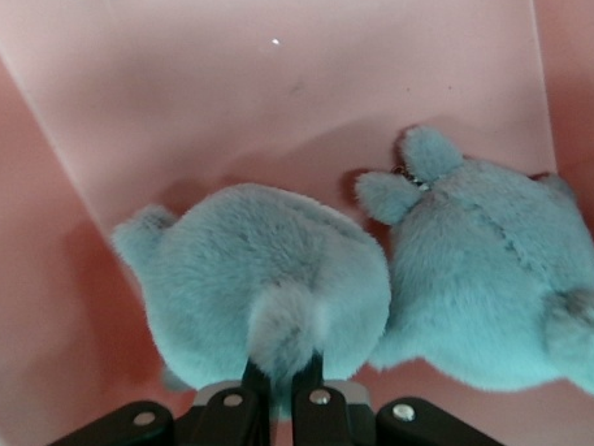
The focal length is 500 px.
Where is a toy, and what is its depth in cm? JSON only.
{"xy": [498, 302], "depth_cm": 17.6}
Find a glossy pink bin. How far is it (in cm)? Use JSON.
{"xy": [131, 35], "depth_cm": 20.7}
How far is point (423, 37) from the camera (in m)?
0.21
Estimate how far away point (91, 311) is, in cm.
22.5
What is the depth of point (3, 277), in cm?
18.4
